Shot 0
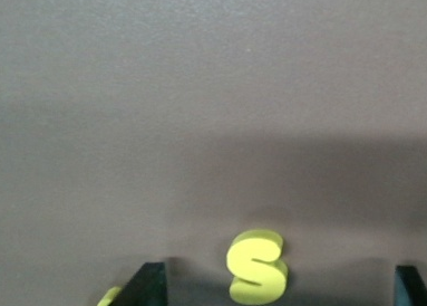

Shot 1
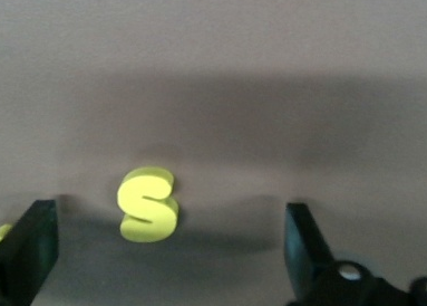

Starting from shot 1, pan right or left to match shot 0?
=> left
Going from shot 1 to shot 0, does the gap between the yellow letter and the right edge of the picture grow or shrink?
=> shrink
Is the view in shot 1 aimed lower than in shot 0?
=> yes
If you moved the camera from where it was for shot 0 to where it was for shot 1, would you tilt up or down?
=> down
